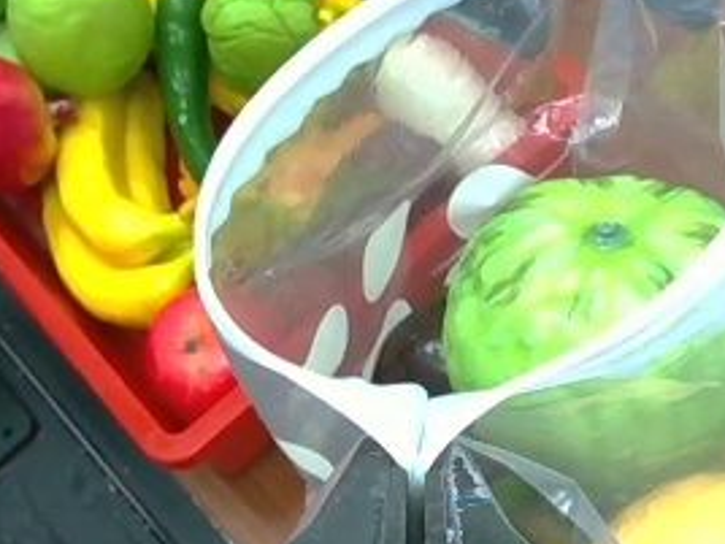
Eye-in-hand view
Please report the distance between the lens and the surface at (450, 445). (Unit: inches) about 5.0 inches
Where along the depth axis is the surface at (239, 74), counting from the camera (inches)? about 23.7 inches
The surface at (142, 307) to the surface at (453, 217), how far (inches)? about 14.5 inches
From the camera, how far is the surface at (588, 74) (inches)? about 9.2 inches
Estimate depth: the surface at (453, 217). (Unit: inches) about 9.1 inches
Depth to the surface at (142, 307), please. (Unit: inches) about 22.6 inches
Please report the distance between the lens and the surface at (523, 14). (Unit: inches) about 8.6 inches
